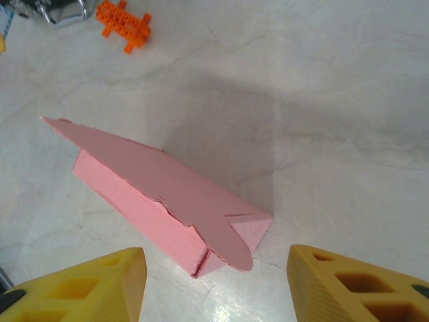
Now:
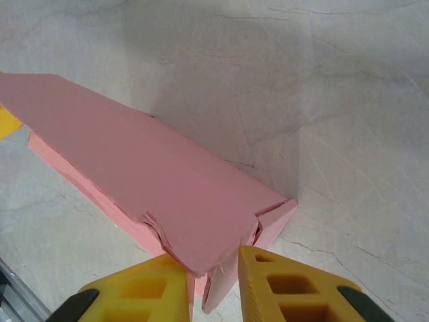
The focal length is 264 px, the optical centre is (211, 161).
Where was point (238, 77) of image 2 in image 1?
[229, 133]
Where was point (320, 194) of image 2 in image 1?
[289, 223]
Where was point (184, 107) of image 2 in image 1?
[186, 155]
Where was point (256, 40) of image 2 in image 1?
[242, 107]
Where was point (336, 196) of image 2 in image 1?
[301, 225]
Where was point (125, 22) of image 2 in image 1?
[145, 90]
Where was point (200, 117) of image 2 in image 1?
[199, 163]
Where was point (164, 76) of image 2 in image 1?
[173, 131]
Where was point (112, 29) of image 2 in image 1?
[135, 94]
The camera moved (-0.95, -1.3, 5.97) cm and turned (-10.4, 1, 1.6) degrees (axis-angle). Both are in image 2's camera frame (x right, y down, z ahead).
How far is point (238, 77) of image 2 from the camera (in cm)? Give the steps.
Same point in image 1: (229, 133)
Lens distortion: small
With the camera's turn undone = (229, 133) rotated by (10.4, -1, -1.6) degrees = (223, 83)
Shift in x = 223 - 238 = -15 px
Pixels from centre = 223 - 211 = 12 px
Depth = (focal length × move right - pixels from centre × move ahead) / shift = (264 × (-0.95) - 12 × 5.97) / (-15) = (-250.8 - 71.64) / (-15) = -322.44 / (-15) = 21.5 cm
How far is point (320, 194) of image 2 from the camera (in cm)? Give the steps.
Same point in image 1: (289, 223)
Lens distortion: small
With the camera's turn undone = (289, 223) rotated by (10.4, -1, -1.6) degrees = (283, 172)
Shift in x = 283 - 320 = -37 px
Pixels from centre = 283 - 211 = 72 px
Depth = (focal length × move right - pixels from centre × move ahead) / shift = (264 × (-0.95) - 72 × 5.97) / (-37) = (-250.8 - 429.84) / (-37) = -680.64 / (-37) = 18.4 cm
